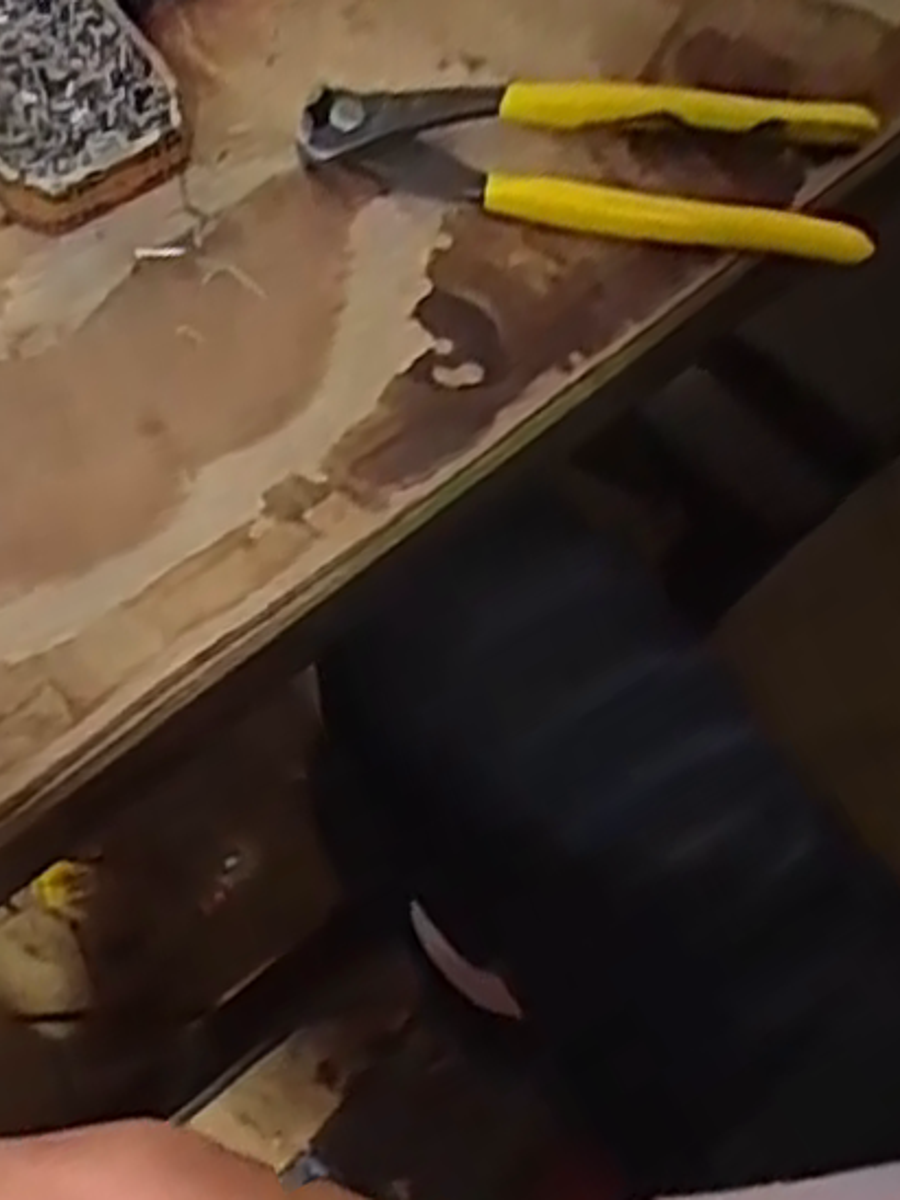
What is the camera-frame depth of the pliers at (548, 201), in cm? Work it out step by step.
Opposite edges: (321, 88), (862, 140)
Actual size across the line of sight ≈ 16.0 cm
Size in the image = √((862 - 321)² + (140 - 88)²) = 543 px
Focal length ≈ 1440 px
Distance from the camera = focal length × actual size / size in the image = 1440 × 16.0 / 543 = 42.4 cm
